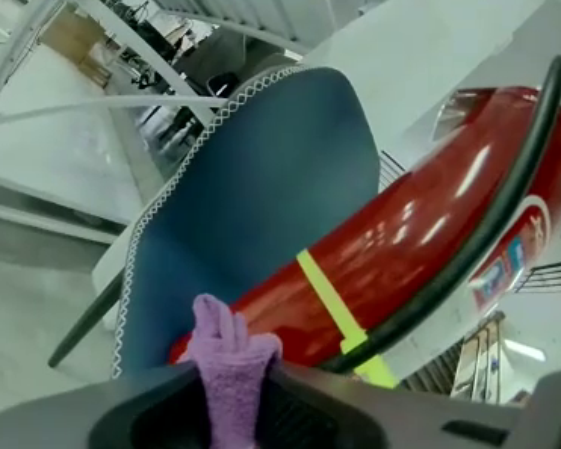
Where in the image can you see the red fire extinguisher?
[434,236]

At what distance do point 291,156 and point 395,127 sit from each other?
430 millimetres

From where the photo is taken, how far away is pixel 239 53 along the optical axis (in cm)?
112.8

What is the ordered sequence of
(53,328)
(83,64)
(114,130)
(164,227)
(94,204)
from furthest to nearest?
(83,64) → (114,130) → (94,204) → (53,328) → (164,227)

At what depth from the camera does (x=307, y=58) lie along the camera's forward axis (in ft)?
1.598

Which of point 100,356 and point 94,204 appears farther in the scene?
point 94,204

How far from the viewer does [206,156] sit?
0.258 metres

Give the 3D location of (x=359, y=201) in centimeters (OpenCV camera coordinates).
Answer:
(16.2, -4.7, 47.3)

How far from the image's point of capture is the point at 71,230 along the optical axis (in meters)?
0.471

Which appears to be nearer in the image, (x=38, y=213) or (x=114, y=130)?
(x=38, y=213)

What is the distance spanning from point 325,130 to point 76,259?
75.5 centimetres

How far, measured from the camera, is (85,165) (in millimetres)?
589

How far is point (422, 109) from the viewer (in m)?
0.598

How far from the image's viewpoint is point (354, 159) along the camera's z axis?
16.30 inches

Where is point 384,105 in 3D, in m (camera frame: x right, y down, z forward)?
(0.235, -0.262, 0.475)

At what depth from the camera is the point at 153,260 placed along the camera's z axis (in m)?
0.241

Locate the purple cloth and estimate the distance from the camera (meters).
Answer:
(232, 380), 0.085 meters

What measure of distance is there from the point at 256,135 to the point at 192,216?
0.459ft

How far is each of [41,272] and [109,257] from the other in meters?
0.200
